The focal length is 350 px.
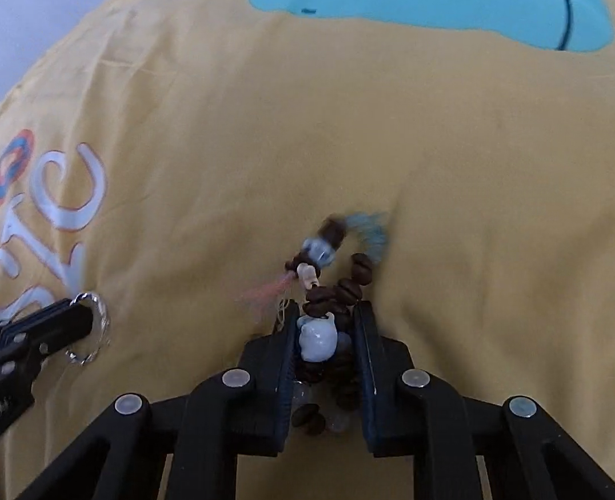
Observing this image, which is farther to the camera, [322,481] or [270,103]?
[270,103]

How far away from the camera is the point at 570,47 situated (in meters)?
0.135

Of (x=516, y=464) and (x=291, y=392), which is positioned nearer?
(x=516, y=464)

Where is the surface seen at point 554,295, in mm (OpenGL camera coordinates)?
(82, -17, -96)

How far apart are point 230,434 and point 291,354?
3.1 centimetres

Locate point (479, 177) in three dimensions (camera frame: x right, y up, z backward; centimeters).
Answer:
(6.5, 2.7, -12.0)

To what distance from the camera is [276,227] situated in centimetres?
13.8

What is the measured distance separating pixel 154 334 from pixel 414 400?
0.355 feet

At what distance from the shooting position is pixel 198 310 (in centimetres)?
13.5

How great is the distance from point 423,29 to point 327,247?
0.144m

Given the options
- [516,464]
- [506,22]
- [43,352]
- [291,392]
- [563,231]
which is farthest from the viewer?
[506,22]

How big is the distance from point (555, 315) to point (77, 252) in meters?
0.224

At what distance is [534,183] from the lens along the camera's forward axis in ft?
0.369

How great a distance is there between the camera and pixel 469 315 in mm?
104

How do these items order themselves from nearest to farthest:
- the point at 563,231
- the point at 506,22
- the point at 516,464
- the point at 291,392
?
the point at 516,464 → the point at 291,392 → the point at 563,231 → the point at 506,22

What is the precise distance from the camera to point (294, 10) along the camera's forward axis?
0.211 metres

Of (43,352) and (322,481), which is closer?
(322,481)

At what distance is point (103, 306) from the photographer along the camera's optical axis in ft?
0.491

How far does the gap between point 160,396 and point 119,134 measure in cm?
16.6

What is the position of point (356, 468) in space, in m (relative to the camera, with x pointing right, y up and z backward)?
(0.014, -0.069, -0.095)

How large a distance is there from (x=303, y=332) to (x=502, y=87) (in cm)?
13.9

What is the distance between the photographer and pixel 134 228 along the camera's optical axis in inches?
6.43

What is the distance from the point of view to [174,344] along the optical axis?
0.132 metres
